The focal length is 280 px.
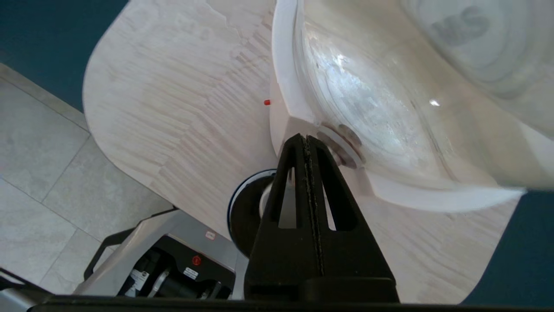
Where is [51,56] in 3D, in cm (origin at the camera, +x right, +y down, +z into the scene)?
(-56.7, -25.5, 69.5)

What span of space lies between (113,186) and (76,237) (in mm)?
265

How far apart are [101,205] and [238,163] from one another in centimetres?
109.9

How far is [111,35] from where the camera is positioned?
40.6 centimetres

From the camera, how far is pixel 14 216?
1209mm

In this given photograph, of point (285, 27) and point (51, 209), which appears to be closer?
point (285, 27)

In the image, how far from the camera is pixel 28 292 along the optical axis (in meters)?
0.44

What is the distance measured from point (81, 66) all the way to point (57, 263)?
0.95 m

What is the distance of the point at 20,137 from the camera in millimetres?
1253

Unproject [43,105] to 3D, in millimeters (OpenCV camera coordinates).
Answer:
(-1076, -236, 1272)

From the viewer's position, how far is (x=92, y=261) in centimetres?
94.7

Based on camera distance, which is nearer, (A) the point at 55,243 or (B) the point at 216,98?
(B) the point at 216,98

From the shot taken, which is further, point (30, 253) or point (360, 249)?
point (30, 253)

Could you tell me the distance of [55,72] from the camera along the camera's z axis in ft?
2.27

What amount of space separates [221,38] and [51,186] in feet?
4.13

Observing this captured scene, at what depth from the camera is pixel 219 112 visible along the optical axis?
15.81 inches

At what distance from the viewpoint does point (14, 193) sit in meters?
1.22
